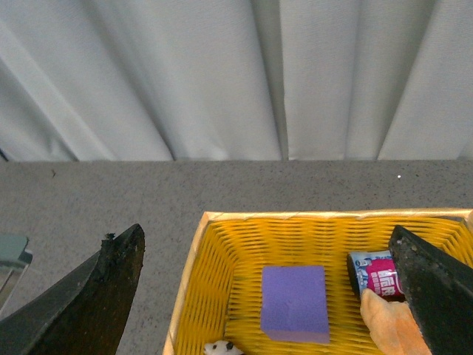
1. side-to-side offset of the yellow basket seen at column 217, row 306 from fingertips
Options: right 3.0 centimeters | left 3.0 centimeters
left 3.0 centimeters
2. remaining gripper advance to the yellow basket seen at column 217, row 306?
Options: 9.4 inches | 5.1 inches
5.1 inches
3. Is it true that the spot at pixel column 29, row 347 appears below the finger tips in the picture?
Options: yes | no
yes
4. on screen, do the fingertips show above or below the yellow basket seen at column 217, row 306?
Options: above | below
above
